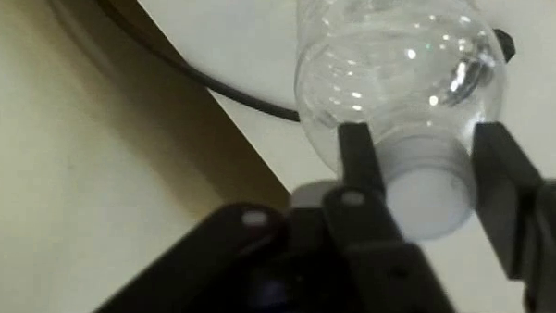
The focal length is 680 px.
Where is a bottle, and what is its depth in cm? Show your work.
Position in the image: (400, 68)
Edge pixels: (298, 55), (503, 60)
Size in pixels = √((503 − 298)² + (60 − 55)²) = 205 px
True size ≈ 5.9 cm
Distance from the camera = focal length × true size / size in pixels = 680 × 5.9 / 205 = 19.6 cm
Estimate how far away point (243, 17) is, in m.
0.411
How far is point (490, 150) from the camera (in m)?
0.154
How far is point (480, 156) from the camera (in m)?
0.162
